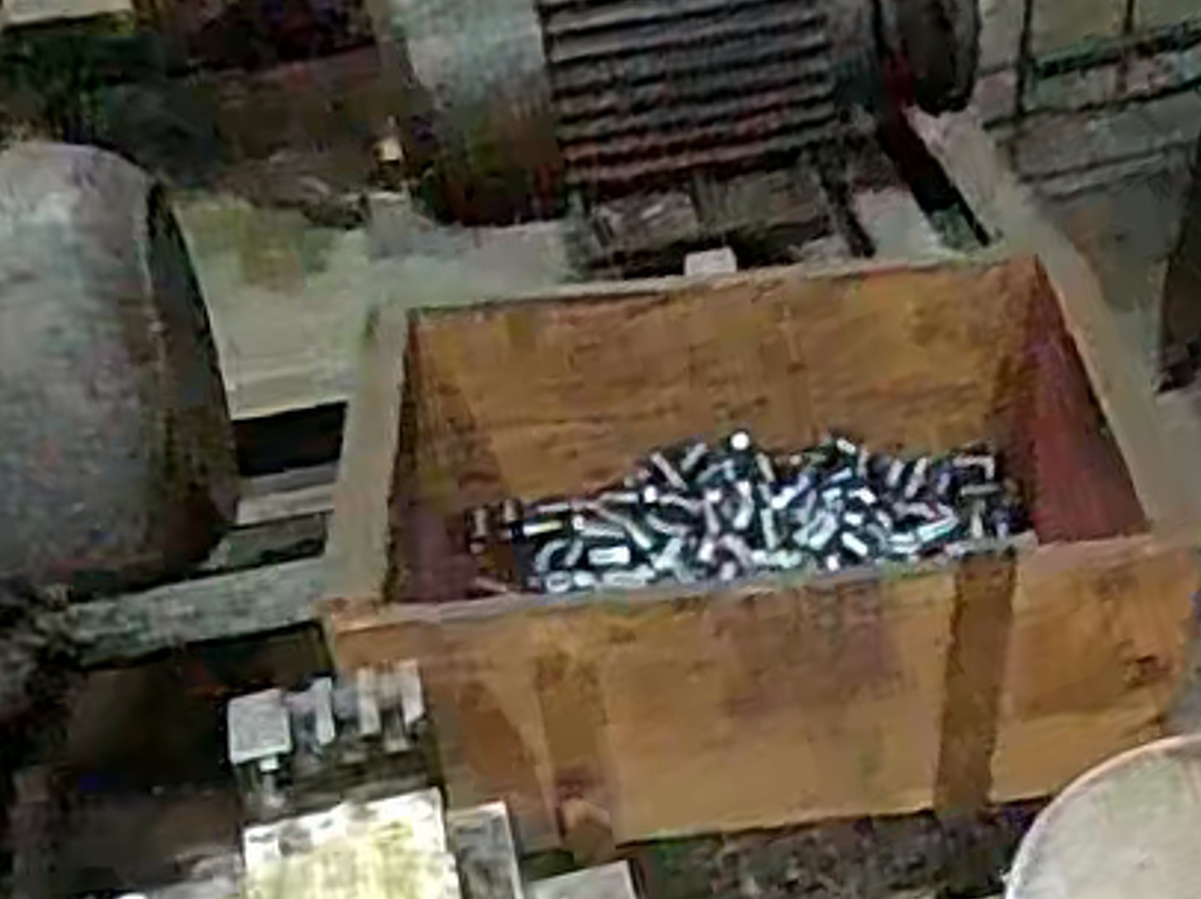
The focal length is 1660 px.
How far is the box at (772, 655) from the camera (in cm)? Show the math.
Opposite edges: (328, 622), (1199, 543)
True size ≈ 42.2 cm
Apparent size = √((1199 - 328)² + (622 - 543)²) = 875 px
Distance from the camera = focal length × true size / apparent size = 1660 × 42.2 / 875 = 80.1 cm
